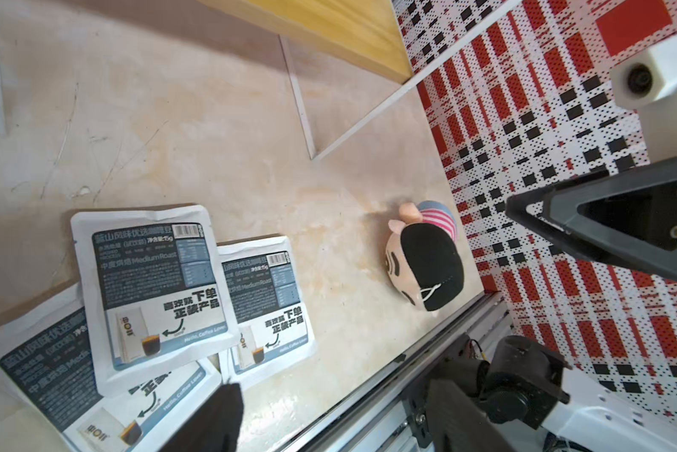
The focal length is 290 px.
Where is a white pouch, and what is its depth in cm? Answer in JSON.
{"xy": [162, 320], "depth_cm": 21.9}
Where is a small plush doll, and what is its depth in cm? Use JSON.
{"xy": [425, 267], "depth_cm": 35.9}
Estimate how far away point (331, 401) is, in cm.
31.3
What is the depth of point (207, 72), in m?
0.323
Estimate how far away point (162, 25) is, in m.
0.303
